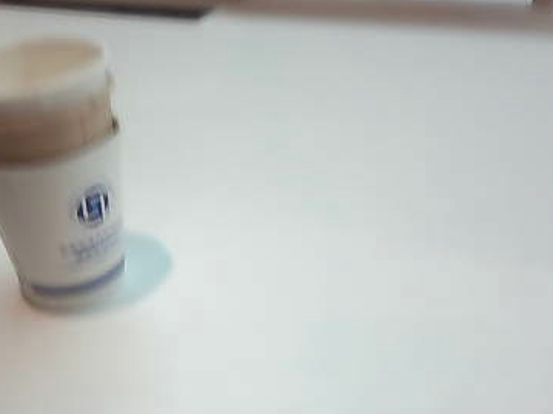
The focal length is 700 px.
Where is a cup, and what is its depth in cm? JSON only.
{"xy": [26, 106], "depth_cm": 27.7}
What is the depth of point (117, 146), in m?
0.322
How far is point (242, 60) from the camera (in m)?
0.638
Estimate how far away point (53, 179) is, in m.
0.298
